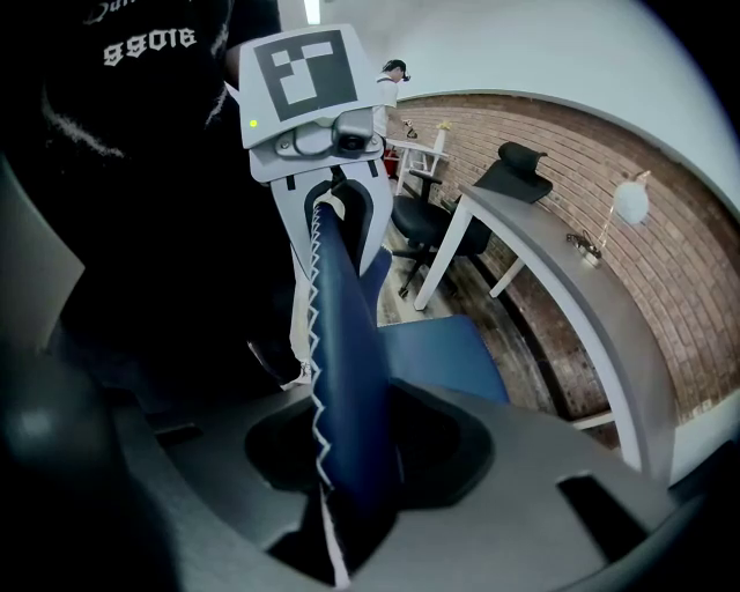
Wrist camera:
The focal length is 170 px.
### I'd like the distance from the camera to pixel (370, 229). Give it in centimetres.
15.2 centimetres

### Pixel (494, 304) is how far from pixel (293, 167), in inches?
58.9 inches

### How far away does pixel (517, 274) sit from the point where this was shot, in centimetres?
104.1 centimetres

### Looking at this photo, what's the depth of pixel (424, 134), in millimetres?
1785 millimetres

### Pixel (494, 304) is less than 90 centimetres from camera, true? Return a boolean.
False

